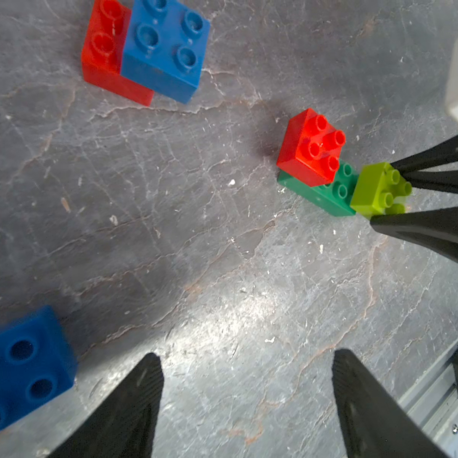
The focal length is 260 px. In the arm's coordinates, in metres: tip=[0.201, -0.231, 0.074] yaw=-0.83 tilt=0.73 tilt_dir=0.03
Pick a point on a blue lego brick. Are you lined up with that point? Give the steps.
Blue lego brick: pixel (7, 371)
Spot straight below the gripper: (191, 322)
Offset right in the image ≈ -0.076 m
Offset up in the image ≈ 0.000 m
Image right, in the arm's axes = (cos(yaw), sin(yaw)) = (cos(-0.83), sin(-0.83)) = (0.675, -0.738)
Image up, in the arm's axes = (-sin(yaw), cos(yaw)) = (0.738, 0.675)
Move = offset right * image right + offset up * image up = -0.076 * (0.675, -0.738) + 0.000 * (0.738, 0.675) = (-0.051, 0.056) m
Target = tip + move = (0.201, -0.231) + (-0.051, 0.056) = (0.150, -0.175) m
Length of the move = sqrt((-0.051)^2 + 0.056^2) = 0.076 m
Lined up (within 0.02 m)? 0.076 >= 0.02, so no
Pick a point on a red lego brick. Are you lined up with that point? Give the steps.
Red lego brick: pixel (313, 144)
Spot straight below the gripper: (191, 322)
Offset right in the image ≈ 0.058 m
Offset up in the image ≈ 0.096 m
Image right, in the arm's axes = (cos(yaw), sin(yaw)) = (cos(-0.83), sin(-0.83)) = (0.675, -0.738)
Image up, in the arm's axes = (-sin(yaw), cos(yaw)) = (0.738, 0.675)
Move = offset right * image right + offset up * image up = 0.058 * (0.675, -0.738) + 0.096 * (0.738, 0.675) = (0.110, 0.022) m
Target = tip + move = (0.201, -0.231) + (0.110, 0.022) = (0.311, -0.209) m
Length of the move = sqrt(0.110^2 + 0.022^2) = 0.112 m
Lined up (within 0.02 m)? 0.112 >= 0.02, so no
